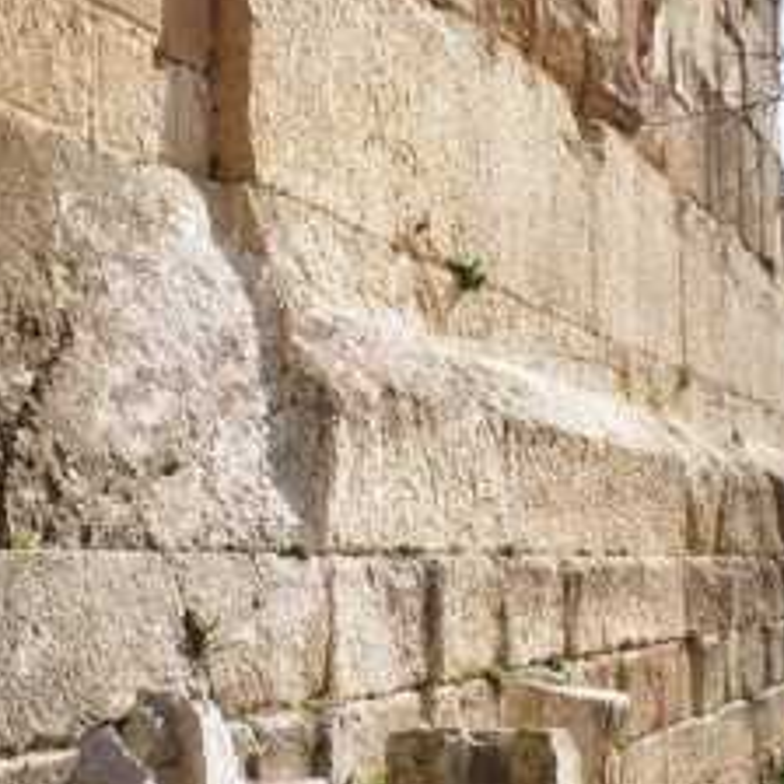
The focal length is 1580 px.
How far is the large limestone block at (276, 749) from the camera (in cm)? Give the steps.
Opposite edges: (234, 736), (322, 736)
Physical size ~ 21.4 cm
Apparent size = 322 - 234 = 88 px
Distance from the camera = focal length * physical size / apparent size = 1580 * 21.4 / 88 = 384.2 cm
